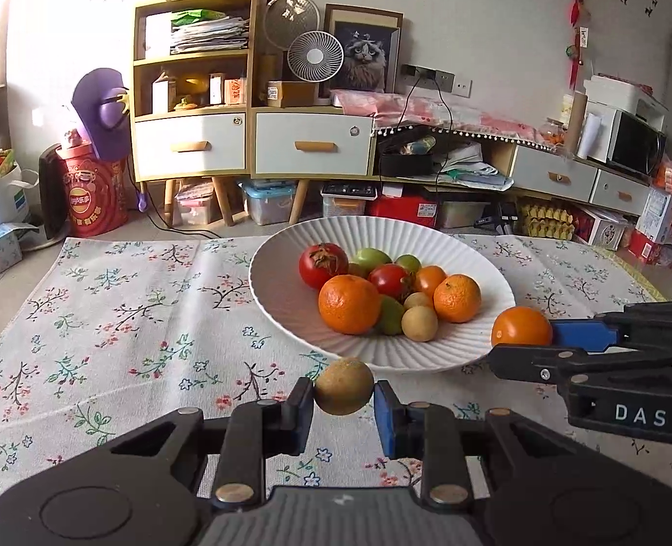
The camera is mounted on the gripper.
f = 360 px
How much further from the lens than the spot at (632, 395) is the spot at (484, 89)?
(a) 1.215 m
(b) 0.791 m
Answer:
a
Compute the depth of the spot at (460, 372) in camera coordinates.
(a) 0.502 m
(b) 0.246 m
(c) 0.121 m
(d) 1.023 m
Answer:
b
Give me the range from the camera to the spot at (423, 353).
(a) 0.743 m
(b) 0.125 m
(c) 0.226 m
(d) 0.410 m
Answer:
c
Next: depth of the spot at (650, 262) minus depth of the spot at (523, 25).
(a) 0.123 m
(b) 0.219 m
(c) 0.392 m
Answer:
b
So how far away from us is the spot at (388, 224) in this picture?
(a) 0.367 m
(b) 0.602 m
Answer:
a
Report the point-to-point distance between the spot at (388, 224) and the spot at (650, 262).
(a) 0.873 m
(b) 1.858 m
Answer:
b
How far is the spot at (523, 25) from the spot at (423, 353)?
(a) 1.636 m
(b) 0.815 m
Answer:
a
